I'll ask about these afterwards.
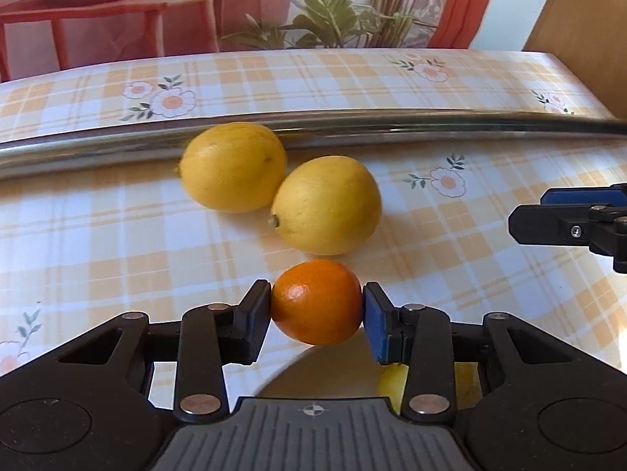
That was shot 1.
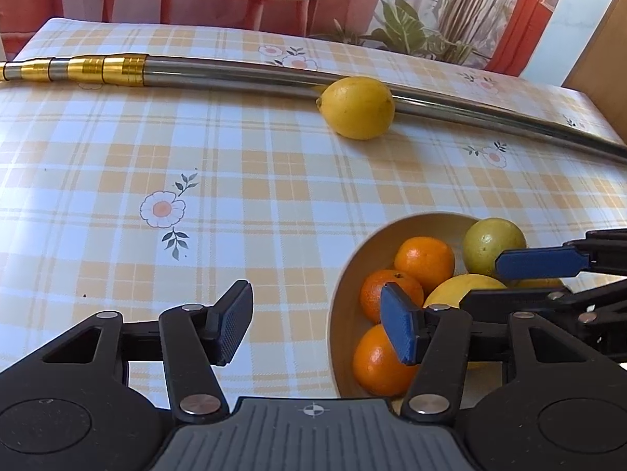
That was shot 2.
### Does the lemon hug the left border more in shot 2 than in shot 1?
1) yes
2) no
2) no

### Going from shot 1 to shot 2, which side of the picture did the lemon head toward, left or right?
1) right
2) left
1) right

